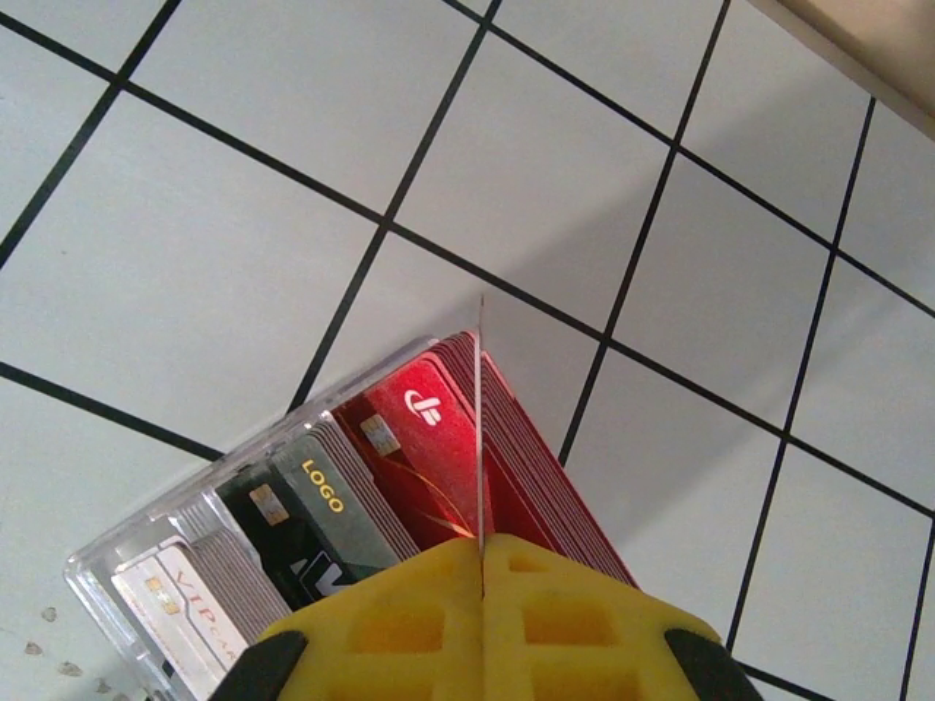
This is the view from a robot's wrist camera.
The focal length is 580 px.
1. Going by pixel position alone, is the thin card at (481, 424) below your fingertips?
no
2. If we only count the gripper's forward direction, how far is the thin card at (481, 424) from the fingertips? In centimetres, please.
3.7 centimetres
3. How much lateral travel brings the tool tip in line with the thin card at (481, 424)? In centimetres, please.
0.1 centimetres to the right
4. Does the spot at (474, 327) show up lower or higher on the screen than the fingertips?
higher
